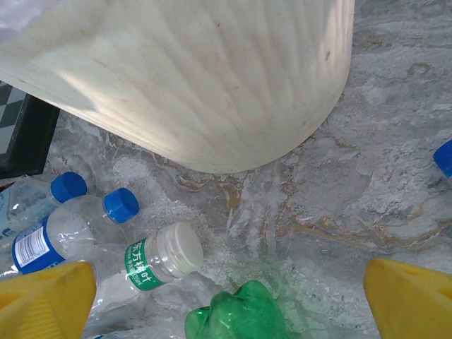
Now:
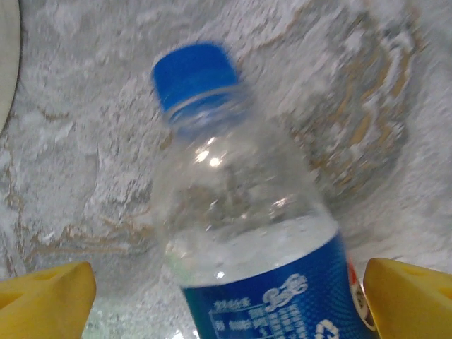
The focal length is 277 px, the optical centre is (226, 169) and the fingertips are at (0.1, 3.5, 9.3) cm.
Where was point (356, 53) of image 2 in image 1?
out of view
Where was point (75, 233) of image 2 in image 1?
[329, 223]
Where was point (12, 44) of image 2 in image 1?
[332, 100]
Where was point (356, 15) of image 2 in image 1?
out of view
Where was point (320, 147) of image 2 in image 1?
out of view
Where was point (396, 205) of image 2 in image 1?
out of view
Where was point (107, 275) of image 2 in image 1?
[346, 262]
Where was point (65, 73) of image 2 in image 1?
[363, 123]
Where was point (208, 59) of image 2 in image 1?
out of view
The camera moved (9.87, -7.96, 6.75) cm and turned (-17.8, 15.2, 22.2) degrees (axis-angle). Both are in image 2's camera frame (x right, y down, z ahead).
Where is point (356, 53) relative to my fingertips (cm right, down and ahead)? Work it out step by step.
Match in image 1: out of view, so can't triangulate
Estimated depth ≈ 10.9 cm
Right of the camera = (x − centre x) × depth ÷ focal length = (356 − 226) × 10.9 ÷ 277 = 5.1 cm
Down from the camera = (y − centre y) × depth ÷ focal length = (53 − 169) × 10.9 ÷ 277 = -4.6 cm
Offset = (right, down, depth) − fingertips = (5.1, -4.6, 10.9) − (0.1, 3.5, 9.3) = (5.0, -8.1, 1.6) cm
Between the fingers? no
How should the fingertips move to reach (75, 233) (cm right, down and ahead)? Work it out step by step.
Match in image 1: (329, 223)
Lens distortion: small
With the camera's turn undone = (329, 223) rotated by (17.8, -15.2, -22.2) degrees = (248, 110)
Disparity in x = 248 − 75 = 173 px
Pixels from centre = 248 − 226 = 22 px
Depth = (focal length × move right − pixels from centre × move ahead) ÷ disparity = (277 × 9.87 − 22 × 6.75) ÷ 173 = (2733.99 − 148.5) ÷ 173 = 2585.49 ÷ 173 = 14.9 cm
Right of the camera ≈ -8.3 cm
Down from the camera ≈ 3.5 cm
Offset = (right, down, depth) − fingertips = (-8.3, 3.5, 14.9) − (0.1, 3.5, 9.3) = (-8.4, 0.0, 5.6) cm
Between the fingers? no
